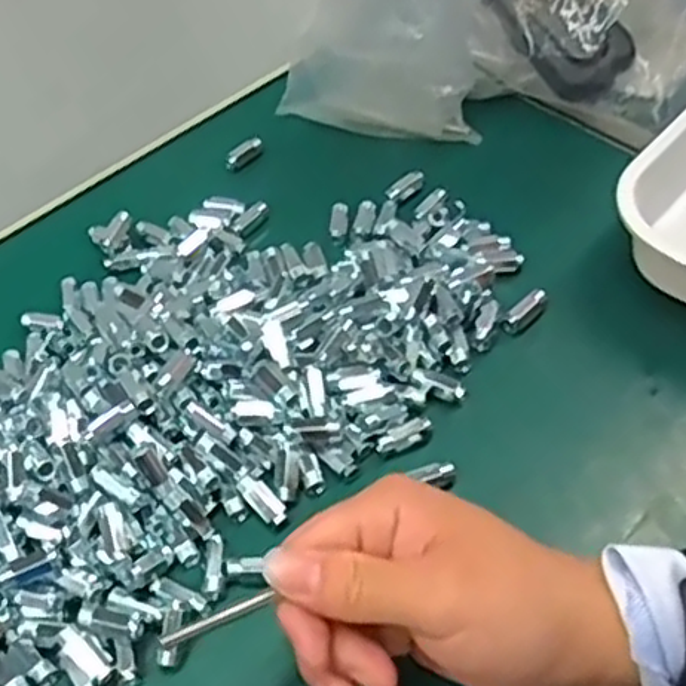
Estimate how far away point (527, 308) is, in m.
0.453
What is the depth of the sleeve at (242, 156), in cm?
57.4
